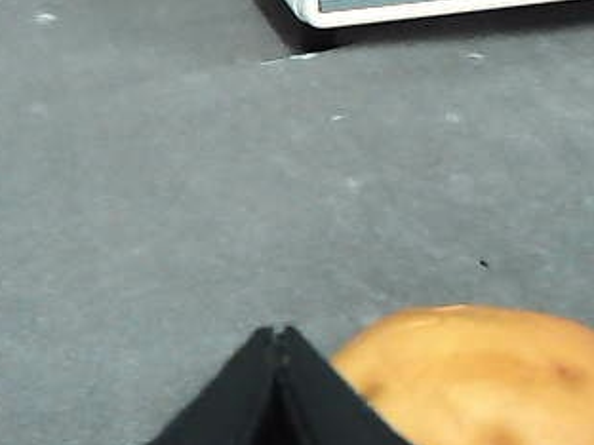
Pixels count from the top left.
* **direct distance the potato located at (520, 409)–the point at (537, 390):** 0.7cm.
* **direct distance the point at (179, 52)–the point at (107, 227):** 15.0cm.
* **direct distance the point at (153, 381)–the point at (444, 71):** 24.6cm.
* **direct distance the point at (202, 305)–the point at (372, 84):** 17.7cm.
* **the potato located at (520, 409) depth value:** 19.5cm.
